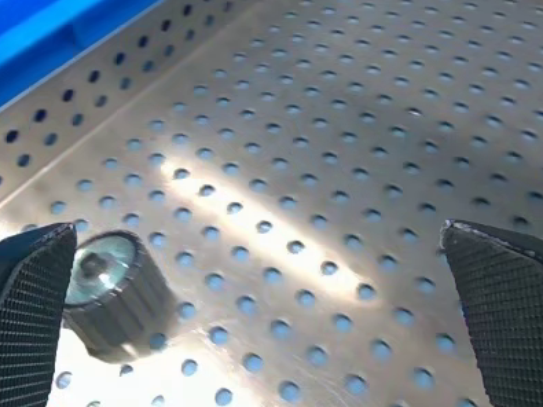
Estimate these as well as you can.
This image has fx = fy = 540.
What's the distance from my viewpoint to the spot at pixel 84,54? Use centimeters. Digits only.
22.9
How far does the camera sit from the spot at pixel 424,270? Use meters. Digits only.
0.217
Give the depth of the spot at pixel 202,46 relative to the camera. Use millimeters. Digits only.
297
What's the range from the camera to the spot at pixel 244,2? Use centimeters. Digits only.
31.2
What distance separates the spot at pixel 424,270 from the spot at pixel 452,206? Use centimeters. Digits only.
3.5
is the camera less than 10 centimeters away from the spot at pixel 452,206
No.
